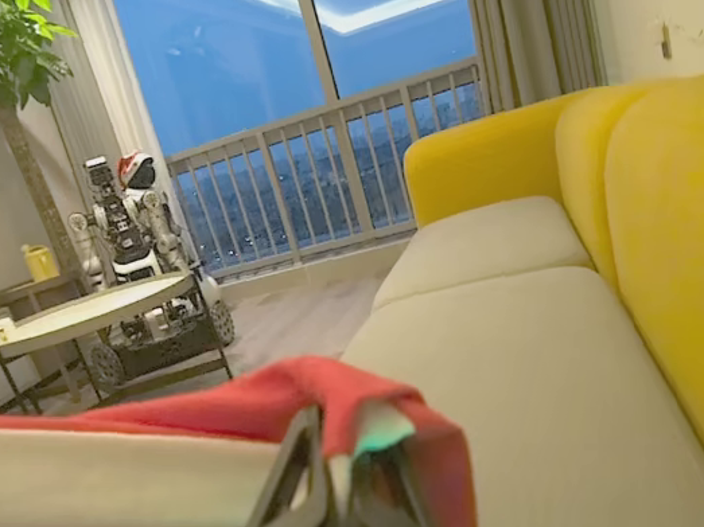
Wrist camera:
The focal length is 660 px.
Q: How much farther into the scene does pixel [493, 292] lie than pixel [587, 453]? (Unit: m) A rough figure will do.
A: 0.7
Q: Estimate depth: pixel [442, 256]. (Unit: m) A rough figure will do.
A: 1.9
Q: Looking at this photo, what's the depth of pixel [529, 129]? (Unit: m) A rough figure will do.
A: 2.4
Q: How far back from the lens is pixel [221, 27]? (Unit: m) A rough figure will do.
A: 3.7
Q: How much distance separates the camera from pixel [39, 277]? (Unit: m) A rough figure will do.
A: 2.9
Q: Give me the depth of pixel [143, 116]. (Unit: m) A rough figure will do.
A: 3.8
